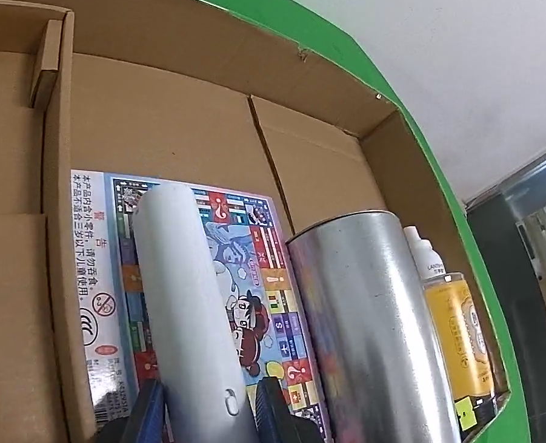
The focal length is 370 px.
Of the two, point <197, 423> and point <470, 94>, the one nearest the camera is point <197, 423>.
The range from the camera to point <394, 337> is nineteen centimetres.
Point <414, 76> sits one hundred twenty-six centimetres from the camera.
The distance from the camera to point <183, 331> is thirteen centimetres.
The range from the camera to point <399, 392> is eighteen centimetres.
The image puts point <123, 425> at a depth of nine centimetres.
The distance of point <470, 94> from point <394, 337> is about one hundred sixty-one centimetres.
